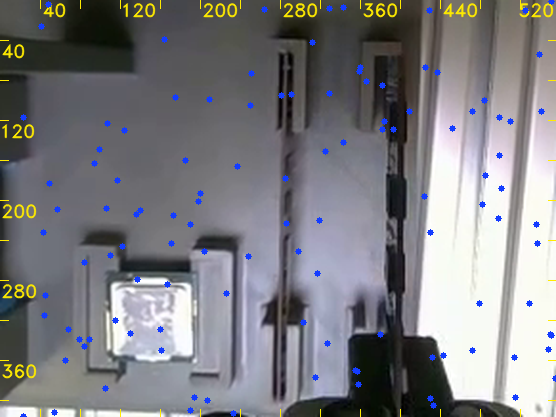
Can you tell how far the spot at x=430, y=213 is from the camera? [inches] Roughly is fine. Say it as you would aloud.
twelve inches

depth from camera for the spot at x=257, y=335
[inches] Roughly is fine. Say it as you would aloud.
thirteen inches

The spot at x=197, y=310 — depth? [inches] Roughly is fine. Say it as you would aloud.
twelve inches

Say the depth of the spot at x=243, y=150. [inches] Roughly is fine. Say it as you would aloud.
twelve inches

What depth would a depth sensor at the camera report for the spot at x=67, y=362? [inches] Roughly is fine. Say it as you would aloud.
thirteen inches

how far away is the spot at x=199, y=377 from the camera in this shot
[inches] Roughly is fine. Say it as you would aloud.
thirteen inches

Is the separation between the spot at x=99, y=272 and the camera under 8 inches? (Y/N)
N

